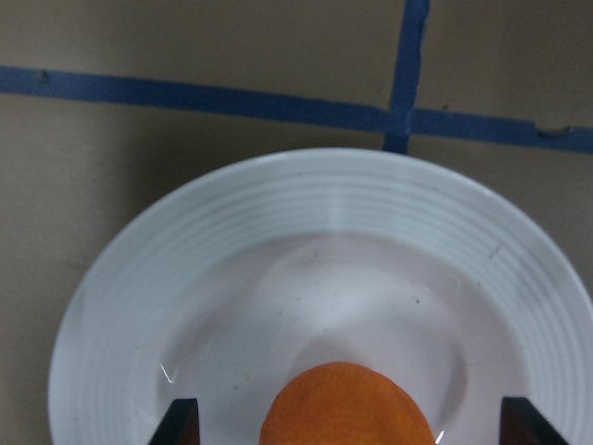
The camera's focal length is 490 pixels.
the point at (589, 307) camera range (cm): 18
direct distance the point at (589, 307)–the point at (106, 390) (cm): 19
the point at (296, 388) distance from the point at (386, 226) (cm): 7
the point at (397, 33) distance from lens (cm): 19
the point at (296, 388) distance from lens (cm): 19
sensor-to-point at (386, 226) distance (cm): 18
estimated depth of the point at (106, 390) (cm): 20
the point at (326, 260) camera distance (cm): 19
